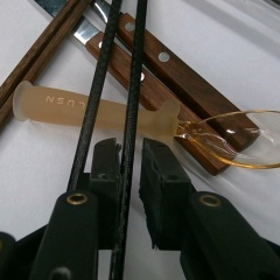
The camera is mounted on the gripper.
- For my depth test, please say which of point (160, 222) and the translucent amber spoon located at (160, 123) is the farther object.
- the translucent amber spoon located at (160, 123)
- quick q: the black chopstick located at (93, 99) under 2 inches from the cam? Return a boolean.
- false
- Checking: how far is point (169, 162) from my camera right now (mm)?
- roughly 82 millimetres
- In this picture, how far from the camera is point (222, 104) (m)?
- roughly 0.133 metres
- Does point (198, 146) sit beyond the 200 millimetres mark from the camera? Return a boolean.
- false
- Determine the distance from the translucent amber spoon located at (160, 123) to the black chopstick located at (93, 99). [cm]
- roughly 2.7 centimetres
